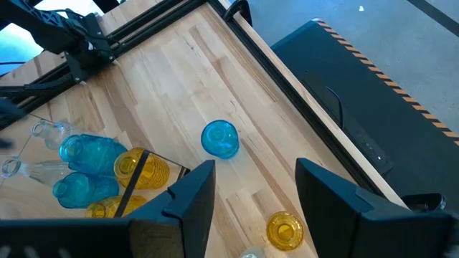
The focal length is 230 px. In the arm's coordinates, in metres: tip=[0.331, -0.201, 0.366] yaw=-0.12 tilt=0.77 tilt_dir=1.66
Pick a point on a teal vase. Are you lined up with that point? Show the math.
Teal vase: pixel (219, 138)
Where the gripper would land if it went straight down: (277, 210)
Offset right in the picture: about -0.092 m
Offset up in the picture: about 0.119 m
Picture right, in the arm's axes = (cos(yaw), sin(yaw)) = (cos(-0.12), sin(-0.12)) = (0.993, -0.120)
Picture up, in the arm's axes = (-sin(yaw), cos(yaw)) = (0.120, 0.993)
Move = offset right * picture right + offset up * picture up = -0.092 * (0.993, -0.120) + 0.119 * (0.120, 0.993) = (-0.077, 0.129) m
Target = tip + move = (0.331, -0.201) + (-0.077, 0.129) = (0.254, -0.072) m
Length of the move = sqrt((-0.077)^2 + 0.129^2) = 0.150 m
Lined up (within 0.02 m)? 0.150 >= 0.02, so no
